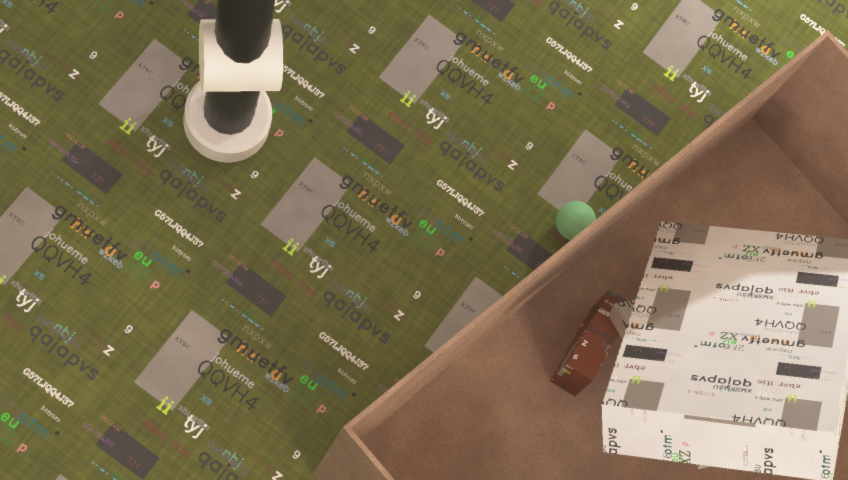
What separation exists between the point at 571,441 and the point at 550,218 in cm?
22.8

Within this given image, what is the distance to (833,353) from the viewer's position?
170.8 centimetres

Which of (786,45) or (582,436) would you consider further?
(786,45)

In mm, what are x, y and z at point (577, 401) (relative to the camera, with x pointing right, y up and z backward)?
(150, -158, -1899)

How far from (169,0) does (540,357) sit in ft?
1.692

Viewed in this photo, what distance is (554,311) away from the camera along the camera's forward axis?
1.923 metres

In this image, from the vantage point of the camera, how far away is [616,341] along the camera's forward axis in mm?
1924

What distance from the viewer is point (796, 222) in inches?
78.55

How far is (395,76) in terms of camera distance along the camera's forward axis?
1.971 meters

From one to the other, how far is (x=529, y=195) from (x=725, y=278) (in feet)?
0.796

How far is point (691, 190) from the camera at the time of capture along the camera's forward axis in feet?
6.515

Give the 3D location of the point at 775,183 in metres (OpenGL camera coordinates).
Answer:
(0.363, 0.058, -2.004)

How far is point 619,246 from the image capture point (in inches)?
76.95

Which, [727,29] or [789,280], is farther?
[727,29]

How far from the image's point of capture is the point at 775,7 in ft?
6.784

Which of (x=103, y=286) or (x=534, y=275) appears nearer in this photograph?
(x=534, y=275)

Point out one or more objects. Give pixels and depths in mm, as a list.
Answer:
- ball (574, 219): 1916 mm

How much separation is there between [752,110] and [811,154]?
0.089 metres
